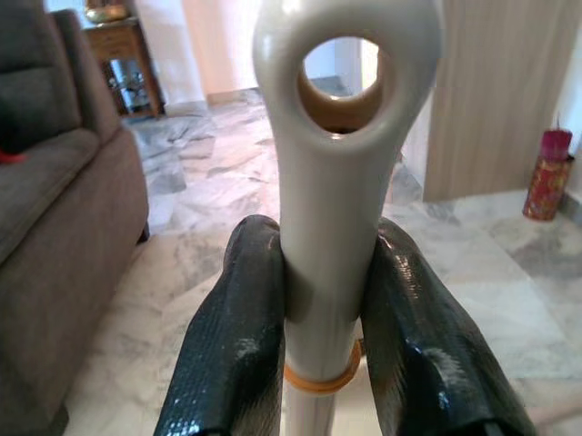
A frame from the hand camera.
(1) How far into the scene is the surface at (349, 199), counting from the camera? Measure in cm.
Solution: about 6.6 cm
(2) How far is it from the surface at (552, 27) over to the surface at (86, 283)? Measure in cm.
Solution: about 146.8 cm
(3) How much extra distance from the camera does the surface at (552, 27) have compared with the surface at (86, 283)? Measure in cm.
Solution: about 18.7 cm
(4) Give me the depth of the surface at (536, 279). Measure in cm.
Solution: about 103.7 cm
(5) Give an estimate of the distance between the surface at (337, 232) and the surface at (499, 247). Measure in cm.
Solution: about 126.9 cm
(6) Depth of the surface at (499, 247) from the viewer? Measure in cm.
Solution: about 116.4 cm
